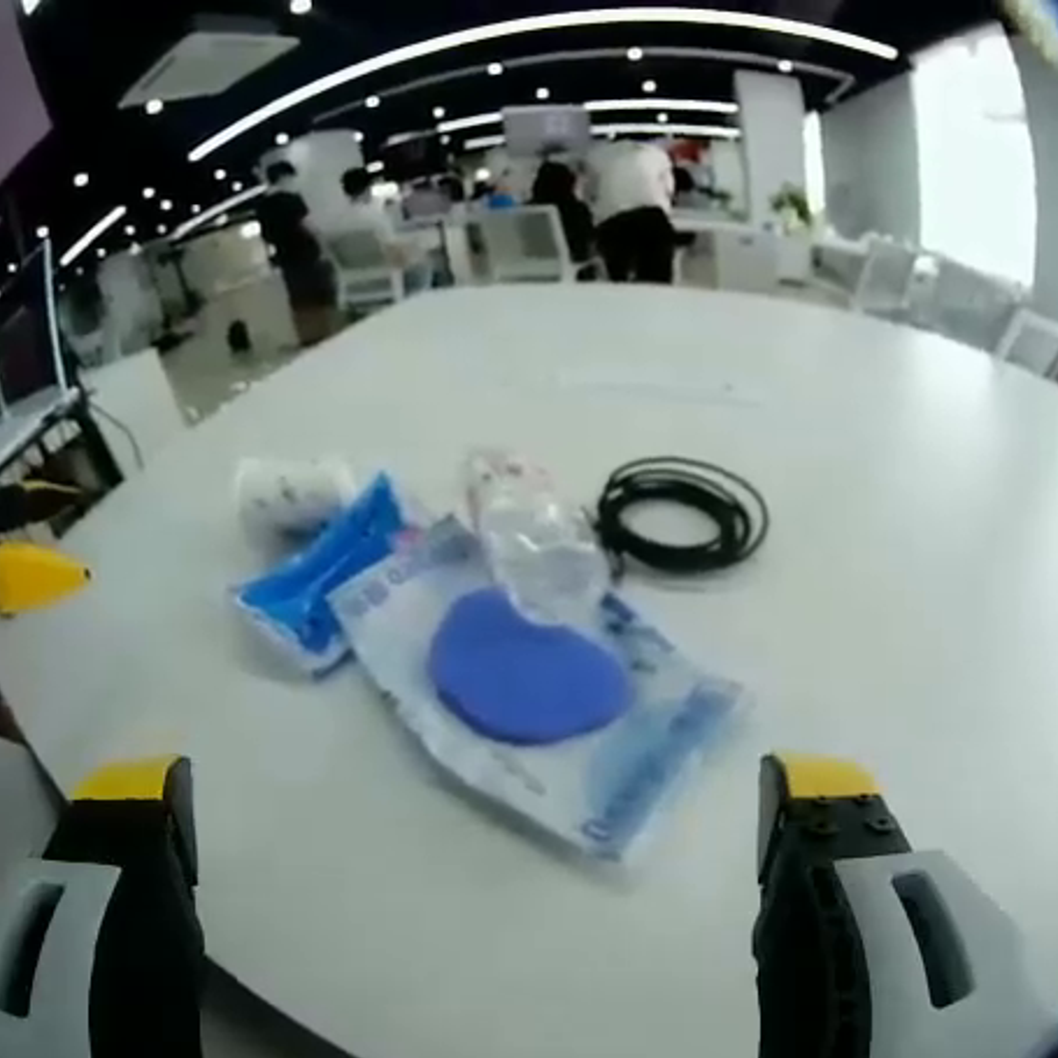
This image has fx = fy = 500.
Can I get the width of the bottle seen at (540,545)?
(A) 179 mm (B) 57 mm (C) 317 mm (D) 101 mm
(B) 57 mm
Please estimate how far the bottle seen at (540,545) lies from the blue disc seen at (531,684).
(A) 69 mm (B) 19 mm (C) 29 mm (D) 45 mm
(A) 69 mm
